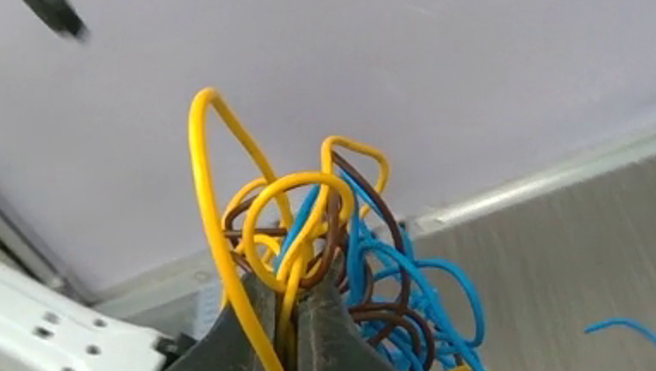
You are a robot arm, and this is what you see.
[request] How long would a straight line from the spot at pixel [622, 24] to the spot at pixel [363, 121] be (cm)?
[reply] 23.4 cm
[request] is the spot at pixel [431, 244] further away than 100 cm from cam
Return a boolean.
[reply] False
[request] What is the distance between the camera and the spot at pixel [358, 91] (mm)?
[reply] 670 mm
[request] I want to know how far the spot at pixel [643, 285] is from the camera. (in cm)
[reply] 51.1 cm
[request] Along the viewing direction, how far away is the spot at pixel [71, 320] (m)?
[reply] 0.423 m
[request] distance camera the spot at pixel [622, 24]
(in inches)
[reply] 24.9 in
